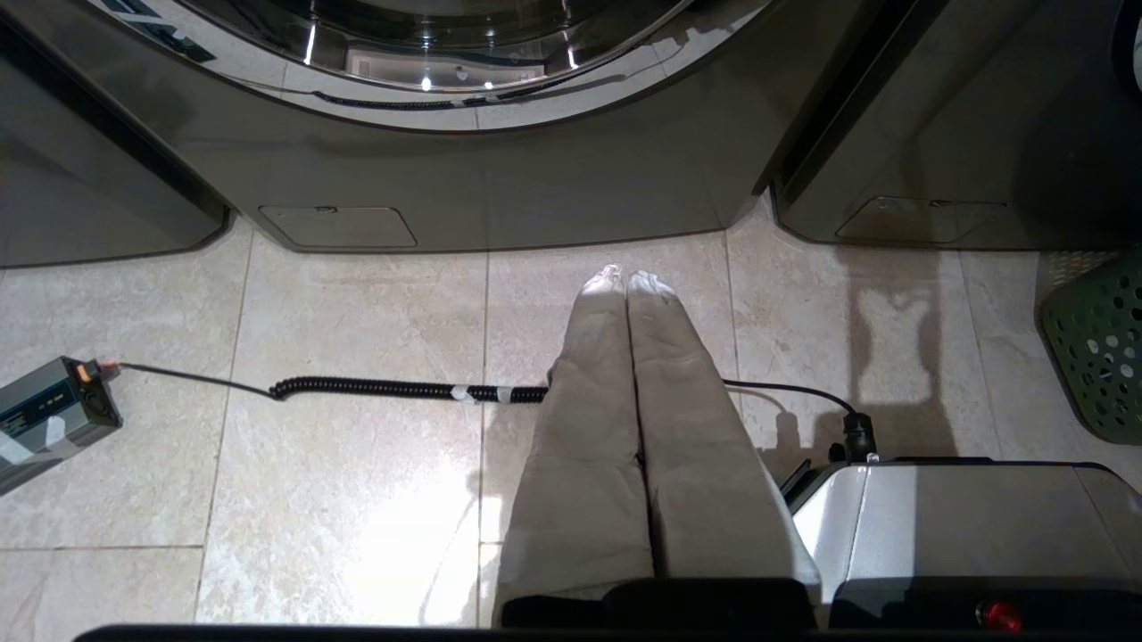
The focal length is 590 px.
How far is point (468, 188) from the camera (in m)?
0.646
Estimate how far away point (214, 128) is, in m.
0.527
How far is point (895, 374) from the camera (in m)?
0.781
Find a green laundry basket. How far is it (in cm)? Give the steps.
Position in the image: (1092, 310)
Opposite edges: (1090, 271), (1090, 431)
Span in pixels = 431 − 271 = 160 px
Real span ≈ 20.5 cm
Distance = focal length × real span ÷ span in pixels = 590 × 20.5 ÷ 160 = 75.6 cm
